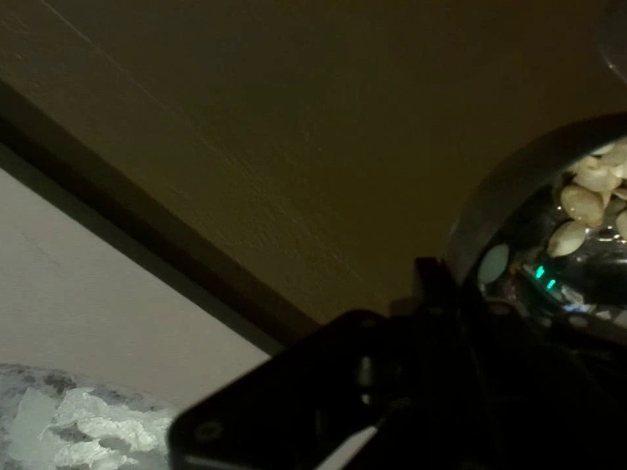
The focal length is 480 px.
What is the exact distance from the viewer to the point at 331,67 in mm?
395

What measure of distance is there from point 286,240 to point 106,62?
196mm

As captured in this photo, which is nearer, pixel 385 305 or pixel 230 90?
pixel 230 90

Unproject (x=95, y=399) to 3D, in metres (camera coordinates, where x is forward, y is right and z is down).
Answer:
(0.399, -0.174, 0.132)

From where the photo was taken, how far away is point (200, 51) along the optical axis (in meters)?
0.38

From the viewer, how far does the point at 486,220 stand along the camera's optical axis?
13.7 centimetres

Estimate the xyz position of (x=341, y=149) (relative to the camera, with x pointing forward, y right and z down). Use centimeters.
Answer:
(41.4, 2.4, -7.4)

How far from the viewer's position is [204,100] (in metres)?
0.39

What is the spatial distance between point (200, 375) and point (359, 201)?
202mm

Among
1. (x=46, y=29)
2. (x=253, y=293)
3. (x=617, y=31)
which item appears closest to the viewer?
(x=617, y=31)

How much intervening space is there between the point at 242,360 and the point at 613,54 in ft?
1.21

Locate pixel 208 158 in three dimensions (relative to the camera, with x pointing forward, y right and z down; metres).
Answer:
(0.400, -0.085, -0.063)

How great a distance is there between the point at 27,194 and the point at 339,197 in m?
0.23

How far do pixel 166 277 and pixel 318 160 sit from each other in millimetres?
158

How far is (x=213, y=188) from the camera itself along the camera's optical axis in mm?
407

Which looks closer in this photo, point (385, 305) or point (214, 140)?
point (214, 140)

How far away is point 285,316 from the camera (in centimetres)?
45.0

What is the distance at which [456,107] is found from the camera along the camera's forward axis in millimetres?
419

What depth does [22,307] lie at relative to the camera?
14.48 inches

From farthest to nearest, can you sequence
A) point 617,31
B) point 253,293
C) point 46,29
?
1. point 253,293
2. point 46,29
3. point 617,31

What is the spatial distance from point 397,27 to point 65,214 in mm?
295

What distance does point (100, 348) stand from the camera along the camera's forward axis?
0.39 m
